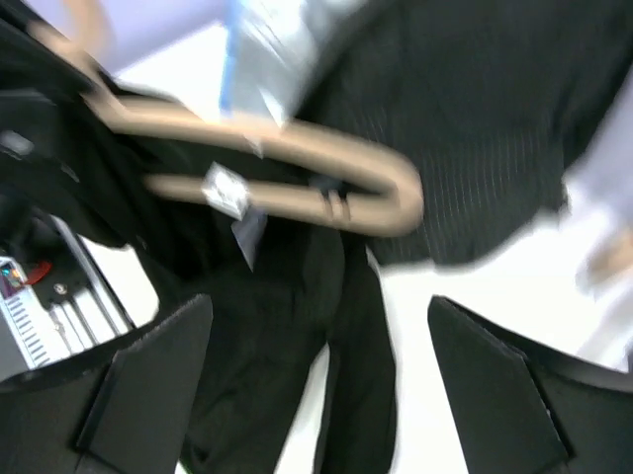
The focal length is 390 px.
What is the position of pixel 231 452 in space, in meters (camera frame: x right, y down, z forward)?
(-0.100, 0.240, 0.436)

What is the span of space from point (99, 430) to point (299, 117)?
1.332 feet

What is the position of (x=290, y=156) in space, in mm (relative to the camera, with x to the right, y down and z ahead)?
(-20, -55, 252)

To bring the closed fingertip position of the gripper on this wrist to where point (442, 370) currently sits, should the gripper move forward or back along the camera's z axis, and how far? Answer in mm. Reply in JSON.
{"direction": "back", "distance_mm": 38}

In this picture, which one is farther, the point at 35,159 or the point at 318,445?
the point at 318,445

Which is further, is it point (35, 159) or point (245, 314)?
point (245, 314)

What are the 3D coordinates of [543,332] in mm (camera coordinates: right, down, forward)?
(321, 131, 552)

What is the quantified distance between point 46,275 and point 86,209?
335 millimetres

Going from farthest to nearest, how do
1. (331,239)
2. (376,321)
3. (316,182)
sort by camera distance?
(376,321)
(331,239)
(316,182)

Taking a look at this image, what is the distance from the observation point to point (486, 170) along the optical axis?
587 millimetres

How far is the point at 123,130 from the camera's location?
25.9cm

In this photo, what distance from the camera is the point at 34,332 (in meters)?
0.53

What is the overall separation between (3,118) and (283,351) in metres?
0.36

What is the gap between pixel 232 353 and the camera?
0.47 metres

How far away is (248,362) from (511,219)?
1.421 feet

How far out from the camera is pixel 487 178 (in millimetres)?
589

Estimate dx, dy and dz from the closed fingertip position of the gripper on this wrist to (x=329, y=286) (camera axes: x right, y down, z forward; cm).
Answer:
(1.3, 3.6, 31.9)

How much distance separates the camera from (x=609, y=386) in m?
0.05

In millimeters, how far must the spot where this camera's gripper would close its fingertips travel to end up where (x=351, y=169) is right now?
124

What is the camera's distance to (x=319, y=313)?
0.48m

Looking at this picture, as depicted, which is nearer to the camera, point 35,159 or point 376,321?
point 35,159

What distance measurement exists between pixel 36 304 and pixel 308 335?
0.40m

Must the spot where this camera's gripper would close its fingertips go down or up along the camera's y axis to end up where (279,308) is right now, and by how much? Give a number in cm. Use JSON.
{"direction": "down", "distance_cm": 6.4}

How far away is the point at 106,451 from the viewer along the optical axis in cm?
6.8

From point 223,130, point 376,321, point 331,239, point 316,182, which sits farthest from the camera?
point 376,321

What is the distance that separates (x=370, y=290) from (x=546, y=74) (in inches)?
13.99

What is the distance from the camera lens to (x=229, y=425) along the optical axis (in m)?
0.44
